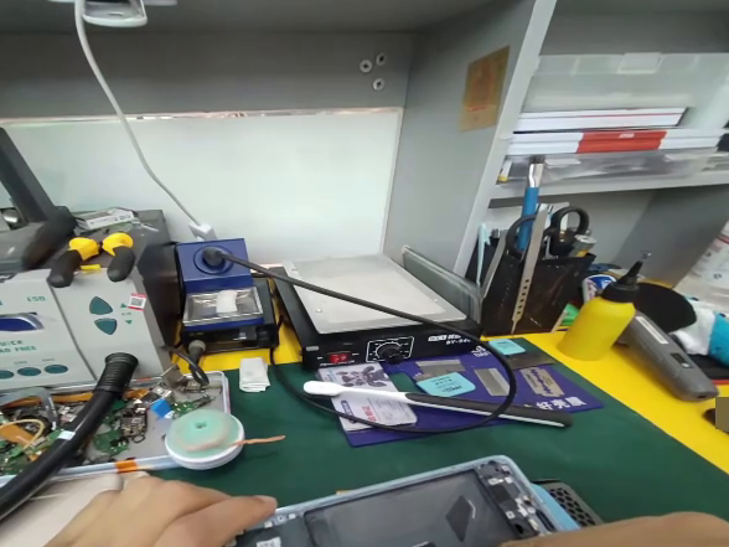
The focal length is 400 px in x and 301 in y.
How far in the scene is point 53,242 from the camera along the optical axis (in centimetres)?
28.0

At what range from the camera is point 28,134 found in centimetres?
41.4

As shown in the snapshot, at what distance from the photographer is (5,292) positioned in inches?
8.61

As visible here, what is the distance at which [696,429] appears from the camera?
323 millimetres

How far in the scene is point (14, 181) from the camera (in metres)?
0.252

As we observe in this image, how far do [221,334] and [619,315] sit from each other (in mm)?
342

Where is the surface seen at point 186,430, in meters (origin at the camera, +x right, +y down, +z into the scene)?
(-0.109, 0.128, 0.212)

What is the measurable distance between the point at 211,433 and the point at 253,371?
108 millimetres

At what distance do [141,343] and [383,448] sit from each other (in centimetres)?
19.9

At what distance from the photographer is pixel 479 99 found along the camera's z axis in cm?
38.2

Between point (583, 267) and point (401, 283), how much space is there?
0.523ft

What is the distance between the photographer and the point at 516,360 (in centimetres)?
37.0

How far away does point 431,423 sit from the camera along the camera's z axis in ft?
0.918

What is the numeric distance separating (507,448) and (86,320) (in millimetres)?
310

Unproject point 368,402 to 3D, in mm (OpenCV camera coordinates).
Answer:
(3, 130, 291)

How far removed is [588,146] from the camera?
0.395m

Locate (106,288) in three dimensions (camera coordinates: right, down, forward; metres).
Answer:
(-0.173, 0.012, 0.240)

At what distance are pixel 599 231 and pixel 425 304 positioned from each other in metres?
0.394
